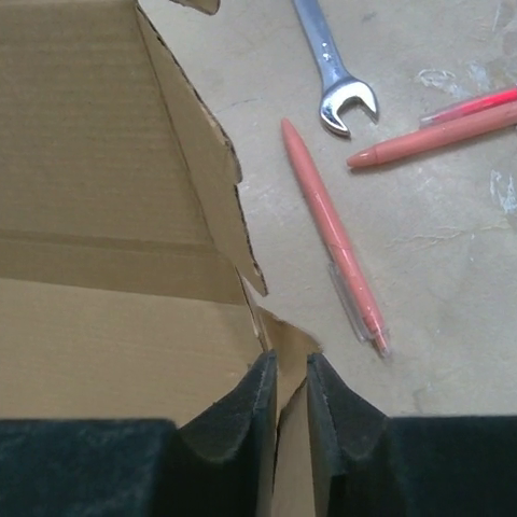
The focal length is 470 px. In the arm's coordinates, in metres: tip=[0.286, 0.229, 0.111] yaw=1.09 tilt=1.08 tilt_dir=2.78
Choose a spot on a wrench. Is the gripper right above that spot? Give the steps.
Wrench: at (345, 91)
Where the gripper would land: (336, 362)
Error right in the image ≈ 0.010 m
Error up in the image ≈ 0.155 m
Image right, in the arm's axes = (cos(yaw), sin(yaw)) = (cos(1.09), sin(1.09)) = (0.462, 0.887)
Image up, in the arm's axes = (-sin(yaw), cos(yaw)) = (-0.887, 0.462)
Move = error right · image right + error up · image up = 0.010 · (0.462, 0.887) + 0.155 · (-0.887, 0.462) = (-0.133, 0.080) m
Target = tip + move = (0.286, 0.229) + (-0.133, 0.080) = (0.153, 0.309) m
Distance to move = √((-0.133)² + 0.080²) = 0.155 m
Lined up (within 0.02 m)? 0.155 ≥ 0.02, so no
